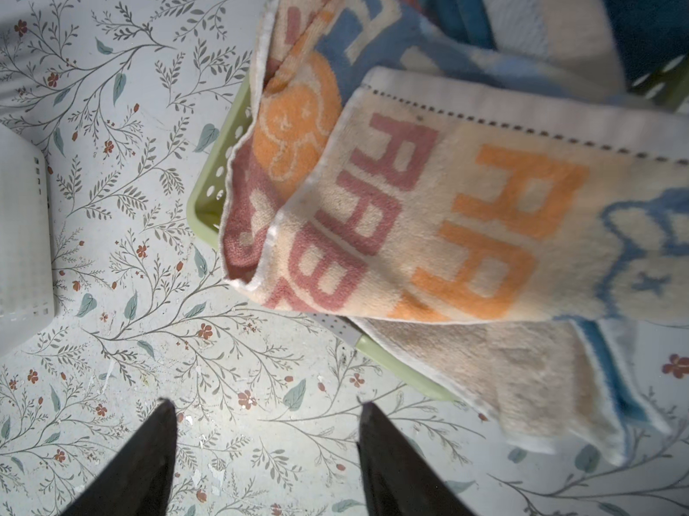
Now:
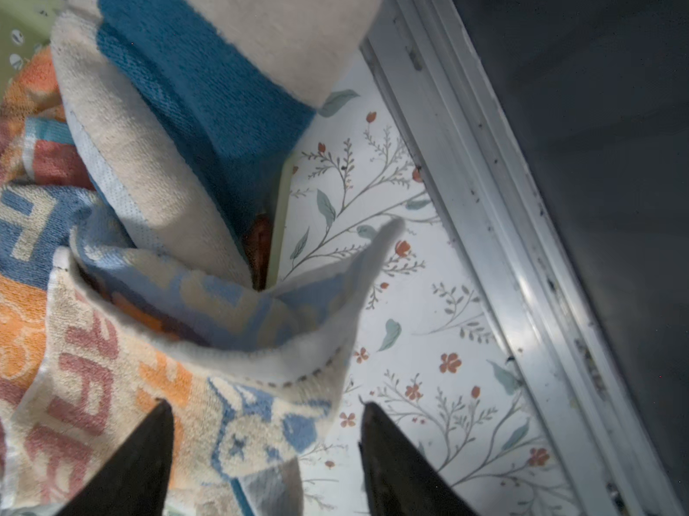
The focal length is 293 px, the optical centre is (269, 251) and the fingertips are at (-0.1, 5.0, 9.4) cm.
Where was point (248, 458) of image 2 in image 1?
[671, 295]
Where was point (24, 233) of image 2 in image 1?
[361, 35]
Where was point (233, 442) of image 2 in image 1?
[641, 279]
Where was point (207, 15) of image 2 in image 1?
out of view
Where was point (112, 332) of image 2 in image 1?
[414, 165]
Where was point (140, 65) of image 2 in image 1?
out of view
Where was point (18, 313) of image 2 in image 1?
[318, 113]
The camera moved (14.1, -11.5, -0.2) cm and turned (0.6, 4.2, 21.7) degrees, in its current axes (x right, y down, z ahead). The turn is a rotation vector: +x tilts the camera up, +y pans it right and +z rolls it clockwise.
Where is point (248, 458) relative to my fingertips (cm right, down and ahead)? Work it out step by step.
Match in image 1: (671, 295)
Lens distortion: small
Without the rotation = (671, 295) rotated by (-0.6, -4.2, -21.7) degrees = (604, 160)
Shift in x = 604 - 248 = 356 px
Pixels from centre = 604 - 269 = 335 px
Depth = (focal length · move right - pixels from centre · move ahead) / shift = (293 · 14.1 - 335 · (-0.2)) / 356 = (4131.3 - (-67)) / 356 = 4198.3 / 356 = 11.8 cm
Right of the camera ≈ -0.8 cm
Down from the camera ≈ 7.8 cm
Offset = (right, down, depth) - fingertips = (-0.8, 7.8, 11.8) - (-0.1, 5.0, 9.4) = (-0.7, 2.8, 2.4) cm
Is that point where the fingertips would close? no
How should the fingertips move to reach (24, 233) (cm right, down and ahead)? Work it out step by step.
Match in image 1: (361, 35)
Lens distortion: small
Without the rotation = (361, 35) rotated by (-0.6, -4.2, -21.7) degrees = (254, 27)
Shift in x = 254 - 24 = 230 px
Pixels from centre = 254 - 269 = -15 px
Depth = (focal length · move right - pixels from centre · move ahead) / shift = (293 · 14.1 - (-15) · (-0.2)) / 230 = (4131.3 - 3) / 230 = 4128.3 / 230 = 17.9 cm
Right of the camera = (x - centre x) · depth / focal length = (24 - 269) · 17.9 / 293 = -15.0 cm
Down from the camera = (y - centre y) · depth / focal length = (233 - 251) · 17.9 / 293 = -1.1 cm
Offset = (right, down, depth) - fingertips = (-15.0, -1.1, 17.9) - (-0.1, 5.0, 9.4) = (-14.9, -6.1, 8.5) cm
Is that point where the fingertips would close? no
